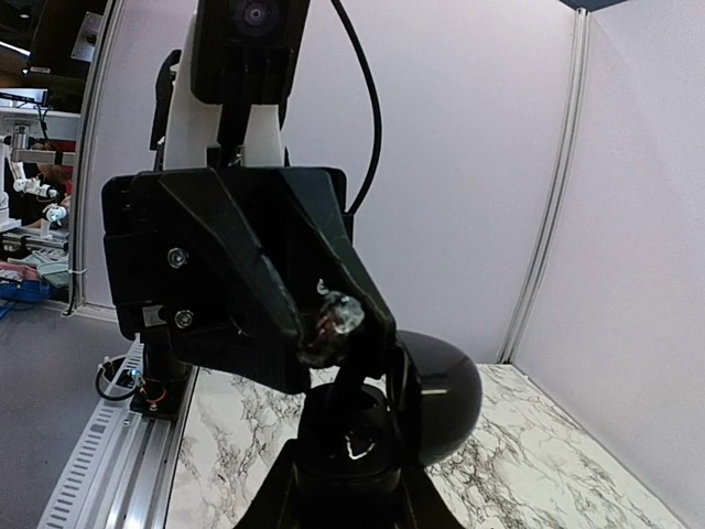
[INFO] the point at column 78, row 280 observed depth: 0.640 meters
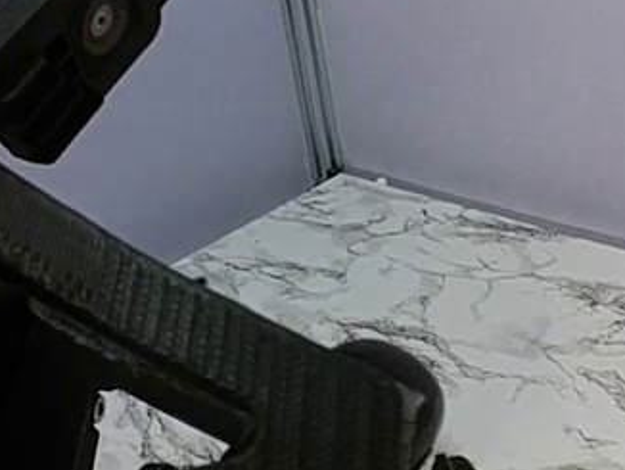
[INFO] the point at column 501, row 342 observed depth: 0.470 meters
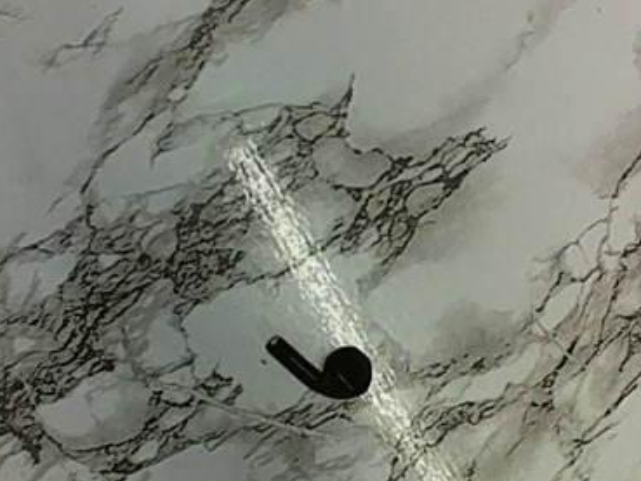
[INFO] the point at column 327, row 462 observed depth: 0.177 meters
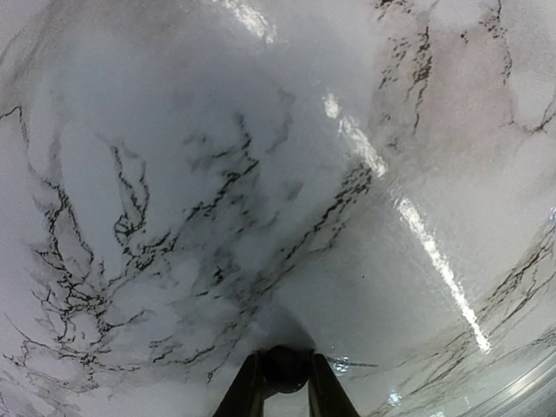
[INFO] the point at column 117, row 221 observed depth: 0.070 meters
